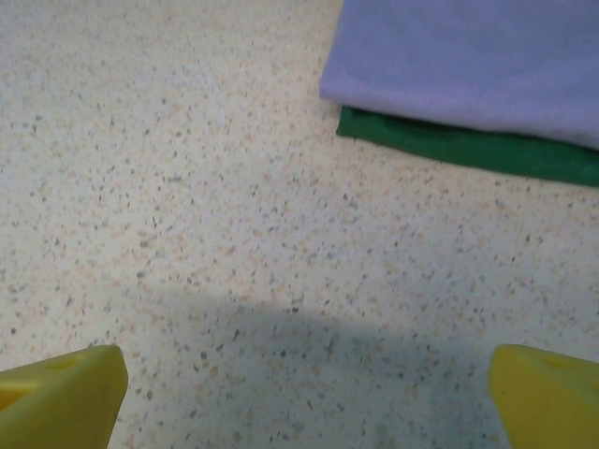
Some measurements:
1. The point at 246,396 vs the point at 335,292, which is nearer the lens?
The point at 246,396 is in front.
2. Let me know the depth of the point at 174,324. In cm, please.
The camera is 16 cm from the point at 174,324.
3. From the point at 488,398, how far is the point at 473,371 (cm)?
1 cm or so.
